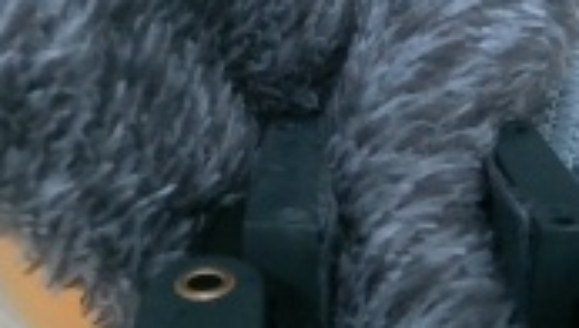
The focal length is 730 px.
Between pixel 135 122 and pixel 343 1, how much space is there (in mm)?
36

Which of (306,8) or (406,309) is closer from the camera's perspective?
(406,309)

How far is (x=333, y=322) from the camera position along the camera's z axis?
8.4 centimetres

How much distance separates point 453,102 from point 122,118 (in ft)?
0.14

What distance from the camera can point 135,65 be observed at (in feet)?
0.33

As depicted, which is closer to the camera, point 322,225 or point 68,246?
point 322,225

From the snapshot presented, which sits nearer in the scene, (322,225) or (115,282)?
(322,225)

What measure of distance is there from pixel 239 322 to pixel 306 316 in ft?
0.04

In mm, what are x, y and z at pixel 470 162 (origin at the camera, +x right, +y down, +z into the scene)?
(23, 0, 89)

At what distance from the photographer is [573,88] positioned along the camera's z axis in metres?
0.11

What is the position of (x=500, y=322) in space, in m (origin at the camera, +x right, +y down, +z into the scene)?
(0.023, 0.017, 0.079)

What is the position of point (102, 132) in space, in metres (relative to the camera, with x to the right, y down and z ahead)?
(-0.025, -0.004, 0.099)

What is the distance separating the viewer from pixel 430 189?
0.09 meters

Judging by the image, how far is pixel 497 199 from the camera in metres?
0.09

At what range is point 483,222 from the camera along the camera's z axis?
86 mm

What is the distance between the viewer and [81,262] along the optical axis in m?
0.10

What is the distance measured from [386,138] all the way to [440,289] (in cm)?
2.1

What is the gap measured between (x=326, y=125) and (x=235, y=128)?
0.02 meters

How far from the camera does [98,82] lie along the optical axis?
9.7 cm

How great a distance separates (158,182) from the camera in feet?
0.34

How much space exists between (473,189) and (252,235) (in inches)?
1.13
